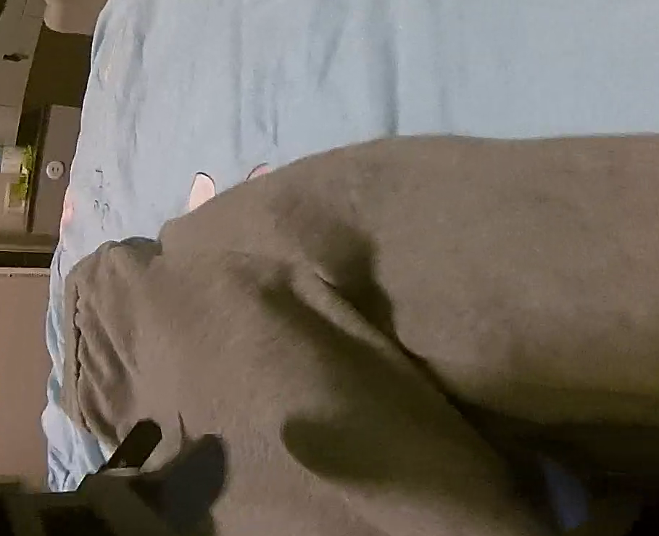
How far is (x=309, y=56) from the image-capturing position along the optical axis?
9.23 inches

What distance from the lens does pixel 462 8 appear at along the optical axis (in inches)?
6.28

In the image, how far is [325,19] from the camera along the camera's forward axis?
0.226 m

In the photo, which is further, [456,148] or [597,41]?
[456,148]

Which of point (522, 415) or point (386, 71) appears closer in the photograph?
point (522, 415)

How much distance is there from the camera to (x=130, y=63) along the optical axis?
1.663 feet

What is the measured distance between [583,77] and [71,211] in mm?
681

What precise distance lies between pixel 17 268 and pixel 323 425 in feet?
5.987

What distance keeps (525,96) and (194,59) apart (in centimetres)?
28.8

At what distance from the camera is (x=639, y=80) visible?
4.38 inches

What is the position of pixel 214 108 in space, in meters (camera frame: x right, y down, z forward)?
(-0.072, -0.100, 0.323)

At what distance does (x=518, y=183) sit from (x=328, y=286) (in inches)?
2.86

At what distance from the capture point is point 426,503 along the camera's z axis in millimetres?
114

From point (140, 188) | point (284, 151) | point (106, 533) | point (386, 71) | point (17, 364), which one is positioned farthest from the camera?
point (17, 364)

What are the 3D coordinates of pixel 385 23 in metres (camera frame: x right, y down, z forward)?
(0.020, -0.094, 0.191)

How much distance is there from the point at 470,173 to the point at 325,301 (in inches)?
2.45

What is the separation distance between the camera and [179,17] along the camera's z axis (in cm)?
40.3

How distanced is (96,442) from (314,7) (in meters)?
0.378

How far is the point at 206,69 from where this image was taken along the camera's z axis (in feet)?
1.118

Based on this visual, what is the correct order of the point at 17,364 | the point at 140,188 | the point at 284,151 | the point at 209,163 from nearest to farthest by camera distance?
1. the point at 284,151
2. the point at 209,163
3. the point at 140,188
4. the point at 17,364

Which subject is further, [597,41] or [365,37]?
[365,37]

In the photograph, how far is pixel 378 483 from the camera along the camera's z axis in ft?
0.400

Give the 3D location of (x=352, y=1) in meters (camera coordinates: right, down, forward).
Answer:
(0.008, -0.113, 0.209)
